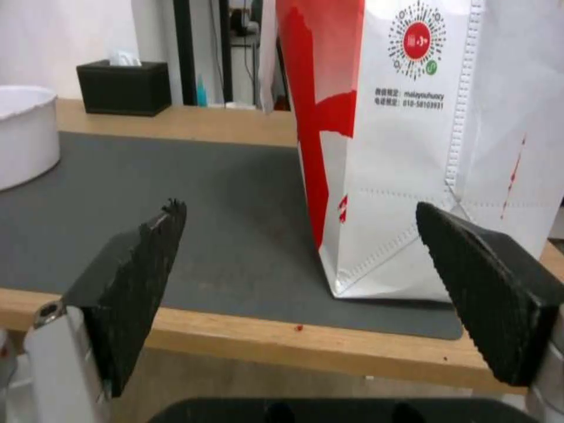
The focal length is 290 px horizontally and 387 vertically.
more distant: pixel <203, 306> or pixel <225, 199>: pixel <225, 199>
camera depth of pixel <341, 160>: 27.0 centimetres
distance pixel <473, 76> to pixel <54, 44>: 109.4 centimetres
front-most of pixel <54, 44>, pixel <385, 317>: pixel <385, 317>
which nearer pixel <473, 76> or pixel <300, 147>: pixel <473, 76>
